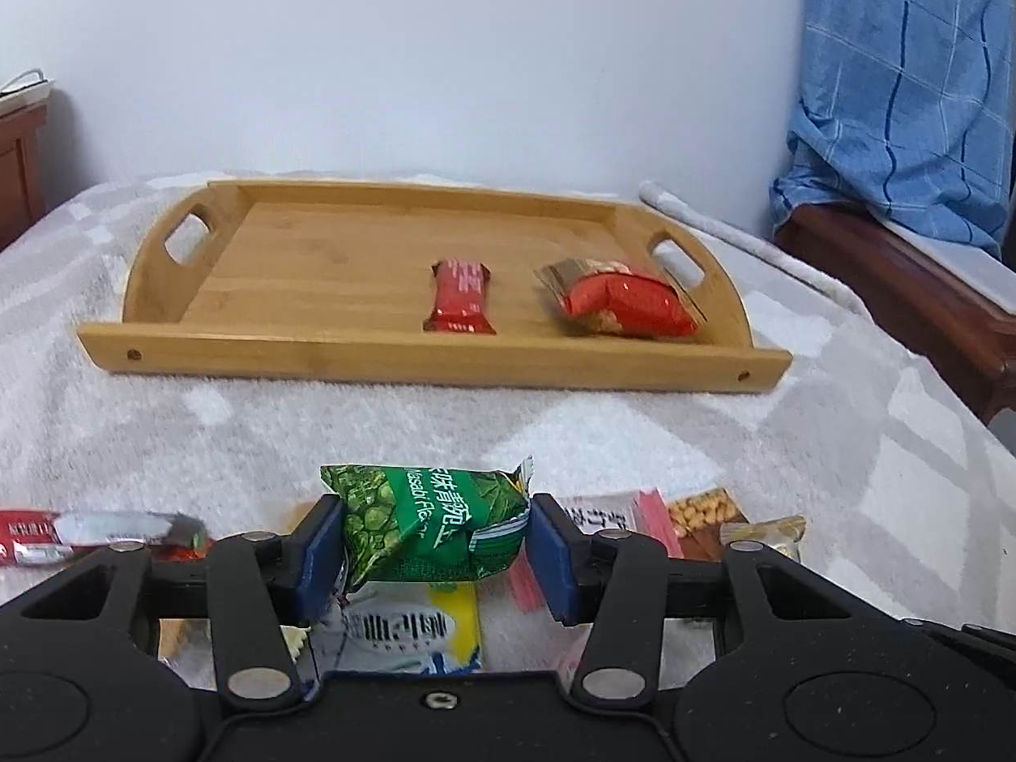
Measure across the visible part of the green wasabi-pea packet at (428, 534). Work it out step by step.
Actual size ≈ 2.9 cm
Edges: (423, 467), (433, 583)
Size in the image = sqrt((433 - 423)^2 + (583 - 467)^2) = 116 px
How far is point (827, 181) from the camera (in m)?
0.640
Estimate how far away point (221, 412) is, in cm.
26.7
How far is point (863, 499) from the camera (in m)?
0.254
